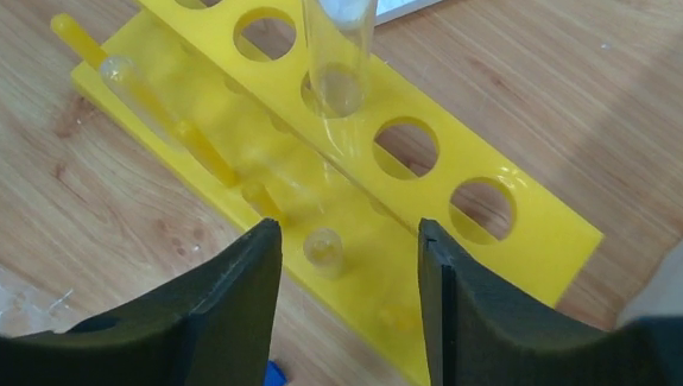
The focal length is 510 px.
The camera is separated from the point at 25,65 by 275 mm.
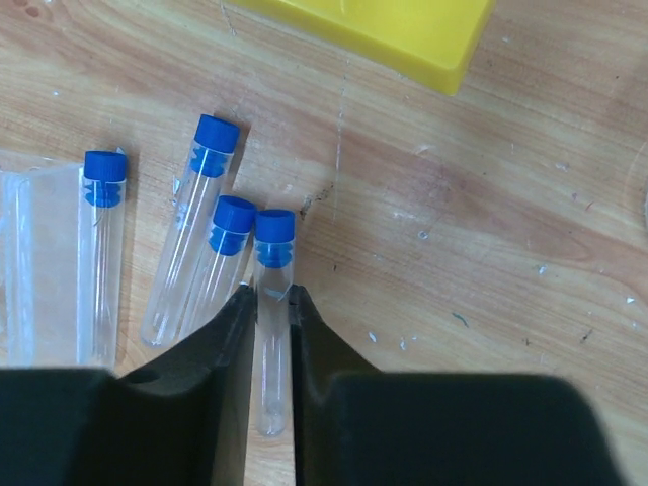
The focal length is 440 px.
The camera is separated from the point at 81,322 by 155 mm.
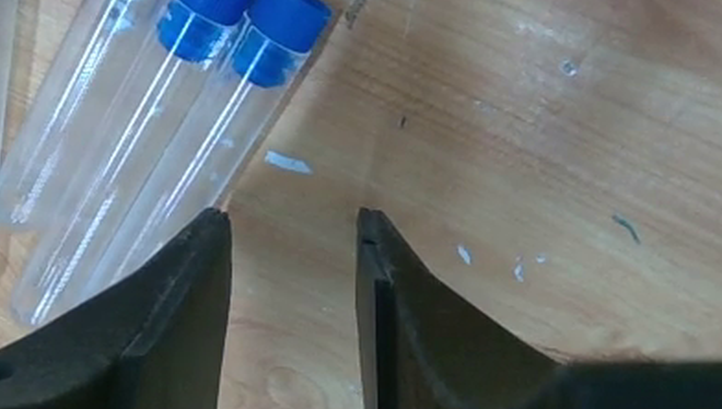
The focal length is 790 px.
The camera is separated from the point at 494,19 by 137 mm.
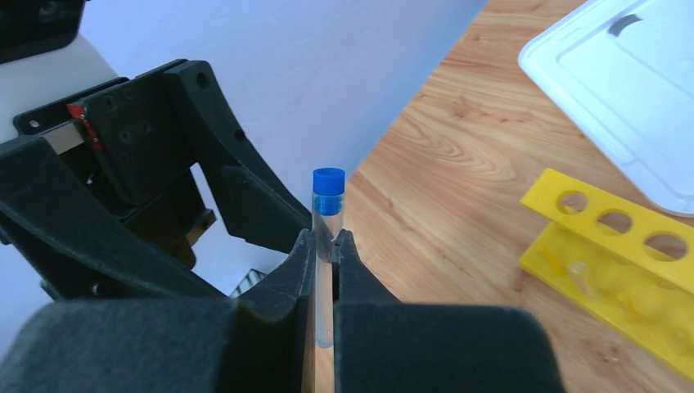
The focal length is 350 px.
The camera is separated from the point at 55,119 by 132 mm.
